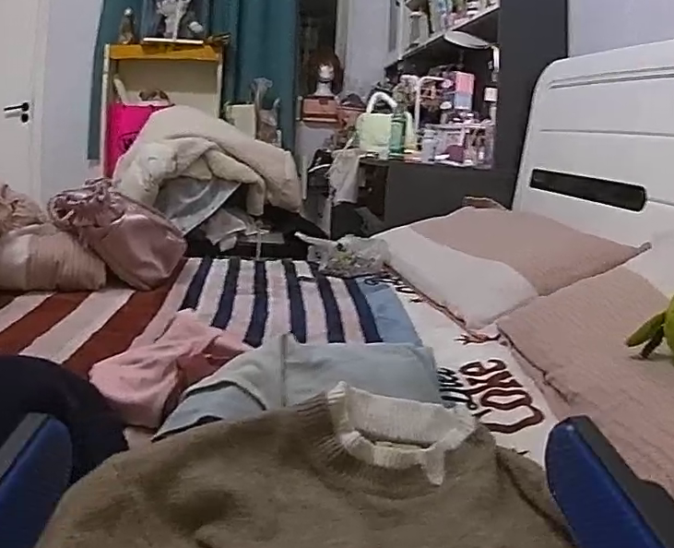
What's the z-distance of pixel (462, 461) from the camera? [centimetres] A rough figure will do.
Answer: 51 cm
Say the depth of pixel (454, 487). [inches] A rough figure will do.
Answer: 19 in
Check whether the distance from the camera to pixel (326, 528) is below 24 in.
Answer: Yes
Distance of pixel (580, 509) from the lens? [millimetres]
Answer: 101 mm
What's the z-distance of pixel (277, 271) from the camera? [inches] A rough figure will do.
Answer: 55 in
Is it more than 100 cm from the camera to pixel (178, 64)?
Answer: Yes
